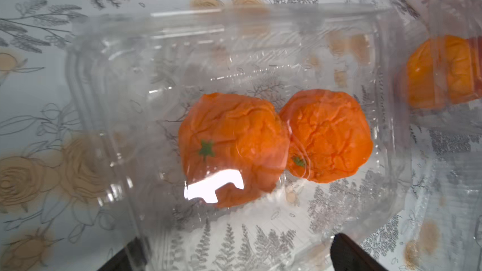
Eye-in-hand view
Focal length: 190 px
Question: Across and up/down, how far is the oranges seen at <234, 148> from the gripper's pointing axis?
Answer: Left by 2 mm, up by 34 mm

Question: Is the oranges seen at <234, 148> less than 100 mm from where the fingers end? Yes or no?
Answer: Yes

